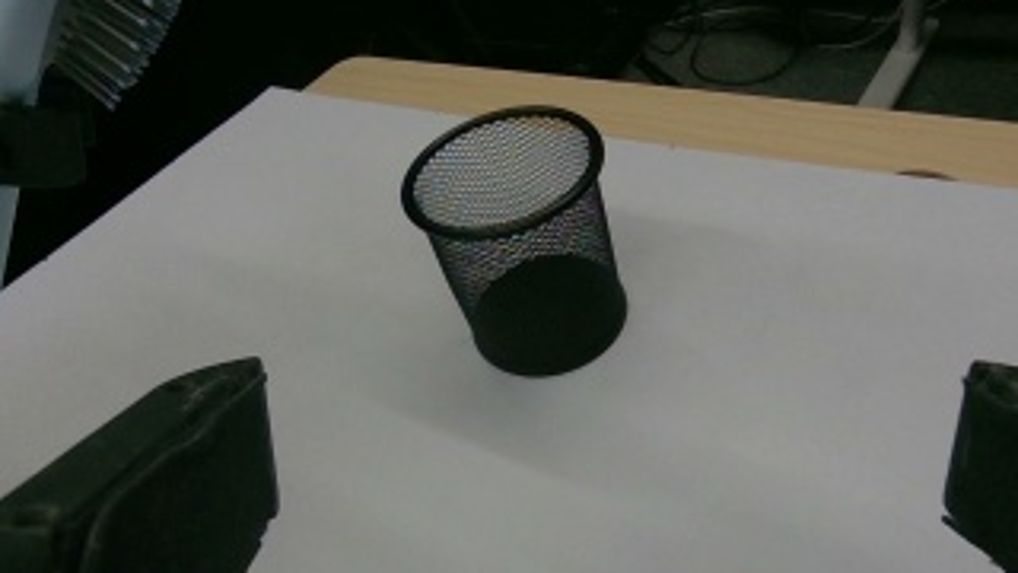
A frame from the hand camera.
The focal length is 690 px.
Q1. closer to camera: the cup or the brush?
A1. brush

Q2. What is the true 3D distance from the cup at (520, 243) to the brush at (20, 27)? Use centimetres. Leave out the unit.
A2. 16.7

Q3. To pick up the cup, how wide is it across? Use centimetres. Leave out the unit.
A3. 7.6

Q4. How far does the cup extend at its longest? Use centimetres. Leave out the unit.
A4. 12.6

